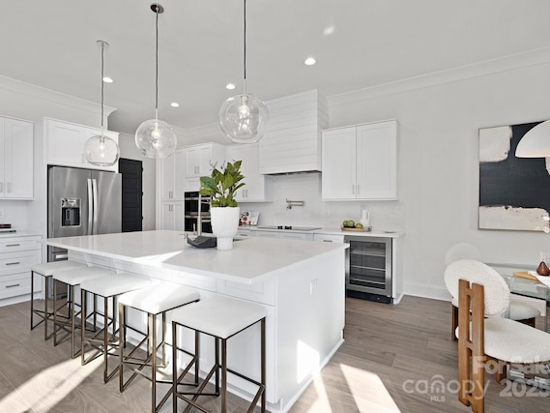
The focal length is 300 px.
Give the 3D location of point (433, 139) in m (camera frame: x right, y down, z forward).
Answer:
(2.09, -0.88, 4.01)

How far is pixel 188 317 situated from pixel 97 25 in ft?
9.33

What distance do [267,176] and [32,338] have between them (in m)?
3.70

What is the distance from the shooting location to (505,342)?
1727 mm

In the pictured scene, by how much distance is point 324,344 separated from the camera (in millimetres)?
2345

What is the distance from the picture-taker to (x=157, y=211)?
6304 mm

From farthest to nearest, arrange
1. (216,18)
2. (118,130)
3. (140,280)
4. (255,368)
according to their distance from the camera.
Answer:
(118,130)
(216,18)
(140,280)
(255,368)

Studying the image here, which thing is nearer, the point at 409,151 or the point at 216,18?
the point at 216,18

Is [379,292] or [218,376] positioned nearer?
[218,376]

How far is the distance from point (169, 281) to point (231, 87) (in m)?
2.98

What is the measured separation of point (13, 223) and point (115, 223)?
128cm

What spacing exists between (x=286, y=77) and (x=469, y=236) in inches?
121

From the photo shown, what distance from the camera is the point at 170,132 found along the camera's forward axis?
9.68 feet

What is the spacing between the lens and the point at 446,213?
12.9 ft

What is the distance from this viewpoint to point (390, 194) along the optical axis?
4.05 meters

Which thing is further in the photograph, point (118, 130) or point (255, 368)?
point (118, 130)

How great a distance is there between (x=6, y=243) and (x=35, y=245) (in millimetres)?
300

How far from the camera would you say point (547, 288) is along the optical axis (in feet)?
6.10

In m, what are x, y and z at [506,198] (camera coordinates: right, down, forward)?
(2.67, -0.09, 3.56)

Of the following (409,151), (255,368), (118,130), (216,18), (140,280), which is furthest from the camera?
(118,130)

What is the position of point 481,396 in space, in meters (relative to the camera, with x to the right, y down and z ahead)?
(1.16, 1.07, 1.72)

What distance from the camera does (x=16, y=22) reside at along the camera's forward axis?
2670 millimetres

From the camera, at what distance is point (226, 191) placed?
7.39 feet
